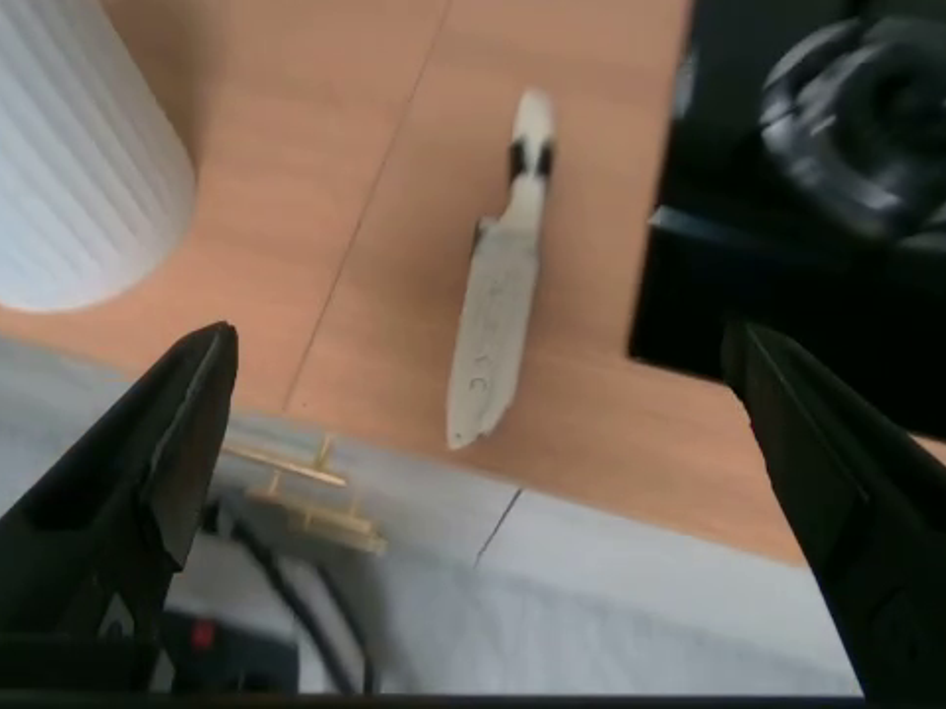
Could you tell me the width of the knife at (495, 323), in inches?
~1.6 in
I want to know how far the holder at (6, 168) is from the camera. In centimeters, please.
~30.9 cm
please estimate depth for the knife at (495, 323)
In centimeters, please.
~38.0 cm
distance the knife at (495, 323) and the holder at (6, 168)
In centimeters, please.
~26.2 cm
